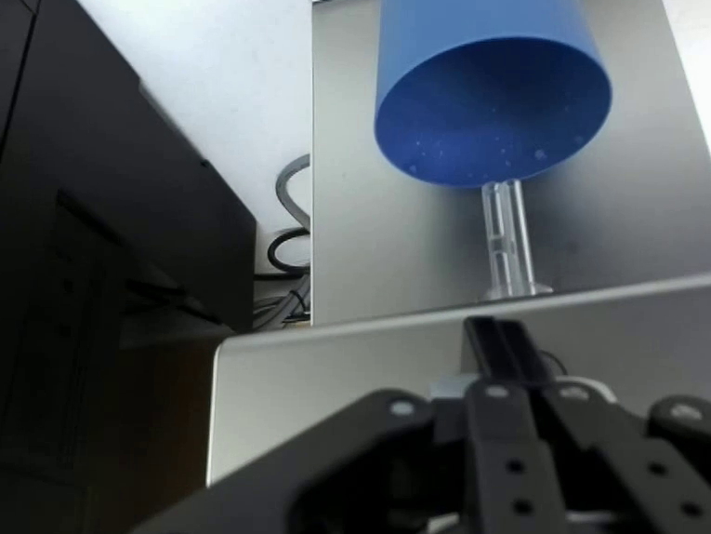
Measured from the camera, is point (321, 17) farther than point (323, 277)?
Yes

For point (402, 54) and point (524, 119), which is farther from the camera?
Point (524, 119)

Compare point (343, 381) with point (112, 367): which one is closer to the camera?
Point (343, 381)

